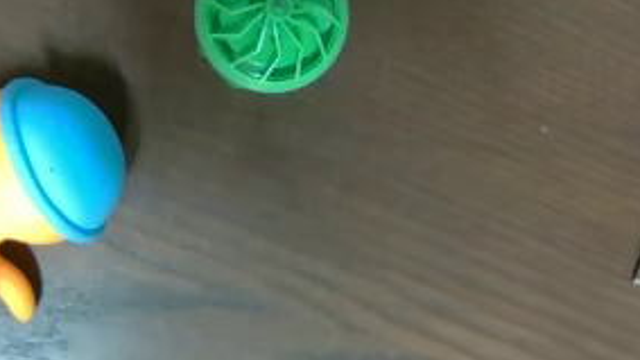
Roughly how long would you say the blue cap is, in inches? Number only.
2.0
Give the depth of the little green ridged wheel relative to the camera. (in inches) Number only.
9.4
